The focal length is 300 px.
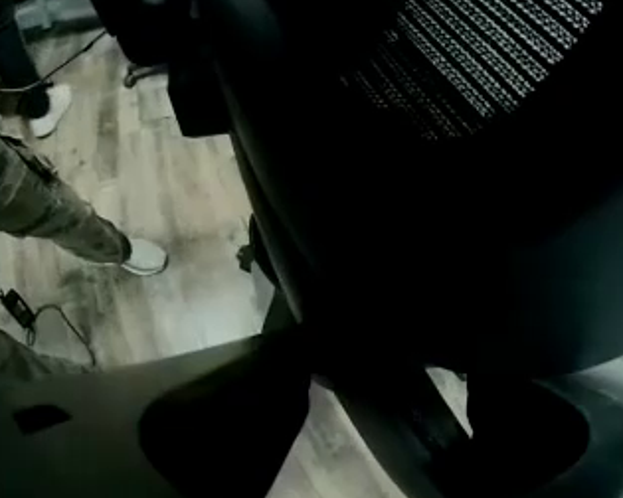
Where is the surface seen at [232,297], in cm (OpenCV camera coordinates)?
(-27.4, 17.0, 107.4)

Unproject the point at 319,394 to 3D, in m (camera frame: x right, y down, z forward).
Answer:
(0.013, 0.487, 1.001)

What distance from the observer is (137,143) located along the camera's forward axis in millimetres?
1215

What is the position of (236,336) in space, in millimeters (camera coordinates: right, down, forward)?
(-252, 294, 1028)

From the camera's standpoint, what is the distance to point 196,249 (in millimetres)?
1109

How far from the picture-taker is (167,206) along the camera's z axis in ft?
3.757

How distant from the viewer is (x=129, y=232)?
108.0 centimetres

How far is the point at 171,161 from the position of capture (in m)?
1.221

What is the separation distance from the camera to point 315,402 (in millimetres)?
989

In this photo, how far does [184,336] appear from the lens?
3.260ft

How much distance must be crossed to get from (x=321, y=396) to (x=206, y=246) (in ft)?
2.141

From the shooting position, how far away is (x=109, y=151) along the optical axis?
46.20 inches

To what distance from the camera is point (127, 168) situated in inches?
45.86

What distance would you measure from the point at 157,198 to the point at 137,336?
509 millimetres
